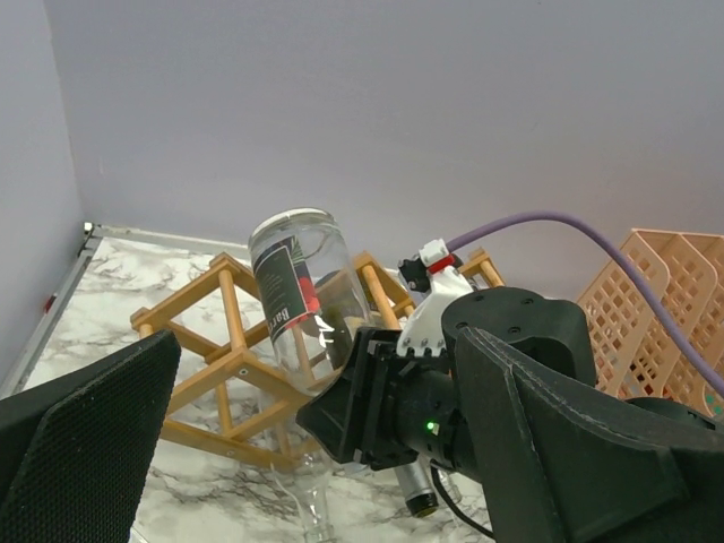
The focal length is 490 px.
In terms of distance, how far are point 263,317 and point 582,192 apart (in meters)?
0.55

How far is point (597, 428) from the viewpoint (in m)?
0.08

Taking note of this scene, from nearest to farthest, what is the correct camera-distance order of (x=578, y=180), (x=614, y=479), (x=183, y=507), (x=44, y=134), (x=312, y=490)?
1. (x=614, y=479)
2. (x=183, y=507)
3. (x=312, y=490)
4. (x=44, y=134)
5. (x=578, y=180)

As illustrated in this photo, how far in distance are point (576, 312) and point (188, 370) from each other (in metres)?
0.52

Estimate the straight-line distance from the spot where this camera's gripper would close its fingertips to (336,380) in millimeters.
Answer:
237

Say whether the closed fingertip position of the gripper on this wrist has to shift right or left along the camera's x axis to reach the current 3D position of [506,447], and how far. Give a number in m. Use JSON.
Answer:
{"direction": "right", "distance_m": 0.046}

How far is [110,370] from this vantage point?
4.03 inches

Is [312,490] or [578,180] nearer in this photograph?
[312,490]

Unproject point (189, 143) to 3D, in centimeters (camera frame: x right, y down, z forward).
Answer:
(-25.6, -19.0, 71.5)

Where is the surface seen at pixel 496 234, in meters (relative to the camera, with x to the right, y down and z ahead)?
(0.232, -0.063, 0.862)

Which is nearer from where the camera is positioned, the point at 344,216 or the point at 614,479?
the point at 614,479

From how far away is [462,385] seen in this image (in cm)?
14.7

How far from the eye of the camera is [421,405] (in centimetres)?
32.2

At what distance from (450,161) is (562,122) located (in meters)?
0.17

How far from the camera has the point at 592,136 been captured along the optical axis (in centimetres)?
73.9

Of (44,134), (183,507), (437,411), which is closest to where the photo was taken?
(437,411)

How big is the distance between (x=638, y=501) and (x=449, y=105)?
68.9cm

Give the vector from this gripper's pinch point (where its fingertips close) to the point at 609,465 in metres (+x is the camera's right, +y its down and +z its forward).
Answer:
(0.049, 0.007, -0.077)

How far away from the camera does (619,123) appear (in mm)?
728

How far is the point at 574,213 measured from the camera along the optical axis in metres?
0.81

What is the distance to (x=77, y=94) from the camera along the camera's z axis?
2.150ft

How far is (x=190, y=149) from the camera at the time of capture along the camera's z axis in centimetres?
72.0

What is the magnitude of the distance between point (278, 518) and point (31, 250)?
0.47 metres

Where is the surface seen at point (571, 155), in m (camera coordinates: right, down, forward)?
(0.319, -0.176, 0.759)

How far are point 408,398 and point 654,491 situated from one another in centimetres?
27.6

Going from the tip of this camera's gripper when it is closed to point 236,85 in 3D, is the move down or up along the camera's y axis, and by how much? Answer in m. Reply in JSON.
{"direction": "up", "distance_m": 0.273}

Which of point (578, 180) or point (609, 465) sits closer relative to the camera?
point (609, 465)
